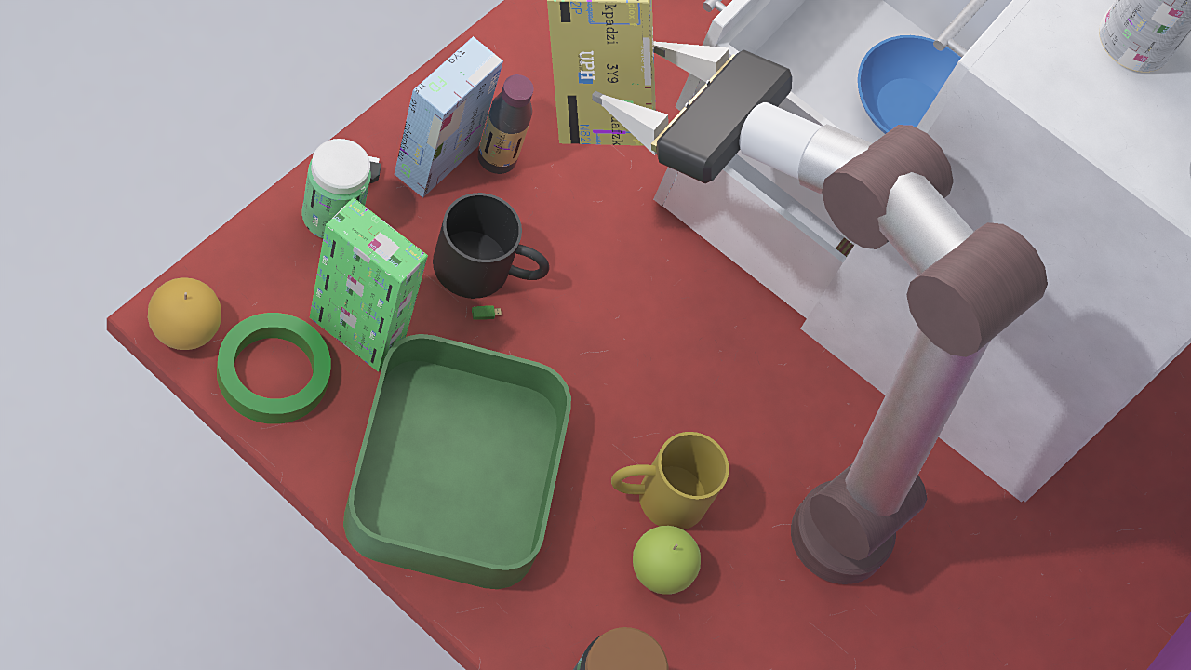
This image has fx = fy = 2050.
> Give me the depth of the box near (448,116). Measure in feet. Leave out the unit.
6.5
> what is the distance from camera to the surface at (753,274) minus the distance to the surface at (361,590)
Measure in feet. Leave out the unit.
-1.9
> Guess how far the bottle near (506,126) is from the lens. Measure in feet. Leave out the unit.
6.7
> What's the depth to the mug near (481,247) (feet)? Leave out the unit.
6.8
